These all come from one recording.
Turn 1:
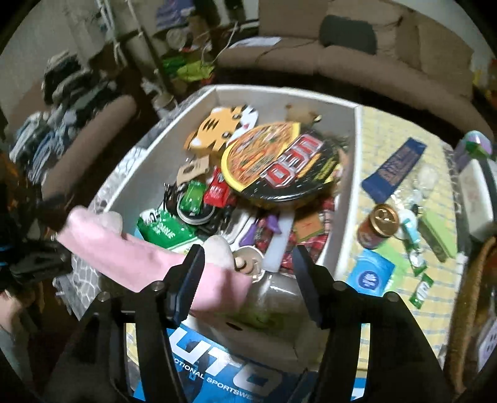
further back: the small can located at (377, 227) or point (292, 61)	point (292, 61)
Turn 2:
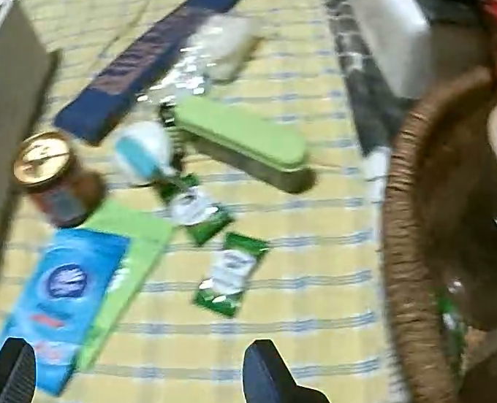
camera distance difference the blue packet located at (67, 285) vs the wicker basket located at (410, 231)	3.0in
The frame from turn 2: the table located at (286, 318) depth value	11.3in
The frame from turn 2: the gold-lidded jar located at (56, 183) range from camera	11.9in
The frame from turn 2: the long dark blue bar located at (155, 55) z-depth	17.0in
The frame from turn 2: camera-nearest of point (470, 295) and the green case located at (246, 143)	point (470, 295)
